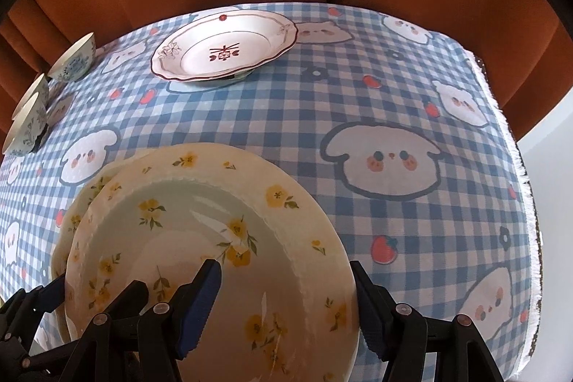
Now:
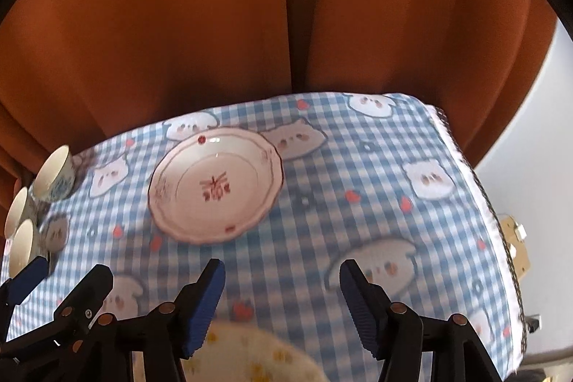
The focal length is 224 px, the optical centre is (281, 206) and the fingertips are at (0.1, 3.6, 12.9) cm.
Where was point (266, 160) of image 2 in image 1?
[282, 31]
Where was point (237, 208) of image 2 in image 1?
[241, 63]
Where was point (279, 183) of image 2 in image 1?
[289, 43]
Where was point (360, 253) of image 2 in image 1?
[371, 131]
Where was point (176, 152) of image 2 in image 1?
[194, 25]
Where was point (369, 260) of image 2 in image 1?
[382, 142]
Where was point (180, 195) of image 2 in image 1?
[187, 56]
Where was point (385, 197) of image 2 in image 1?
[409, 95]
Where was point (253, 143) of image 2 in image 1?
[274, 20]
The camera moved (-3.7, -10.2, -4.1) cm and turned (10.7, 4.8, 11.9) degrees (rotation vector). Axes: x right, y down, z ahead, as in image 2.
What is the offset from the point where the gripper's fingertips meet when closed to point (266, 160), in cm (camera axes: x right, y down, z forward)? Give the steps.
In image 1: (282, 31)
Lens distortion: too large to triangulate
Depth ≈ 28.0 cm
Right of the camera = (x - centre x) * depth / focal length = (266 - 281) * 28.0 / 224 = -1.9 cm
Down from the camera = (y - centre y) * depth / focal length = (160 - 206) * 28.0 / 224 = -5.8 cm
From the fingertips = (right, down, depth) - fingertips = (-1.9, -5.8, 28.0) - (0.1, 3.6, 12.9) = (-2.0, -9.4, 15.1) cm
If I closed now, would that point be between the fingertips? no
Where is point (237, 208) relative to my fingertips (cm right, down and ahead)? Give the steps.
In image 1: (241, 63)
Lens distortion: too large to triangulate
Depth ≈ 27.0 cm
Right of the camera = (x - centre x) * depth / focal length = (237 - 281) * 27.0 / 224 = -5.3 cm
Down from the camera = (y - centre y) * depth / focal length = (208 - 206) * 27.0 / 224 = 0.2 cm
From the fingertips = (right, down, depth) - fingertips = (-5.3, 0.2, 27.0) - (0.1, 3.6, 12.9) = (-5.4, -3.4, 14.1) cm
If I closed now, would that point be between the fingertips? no
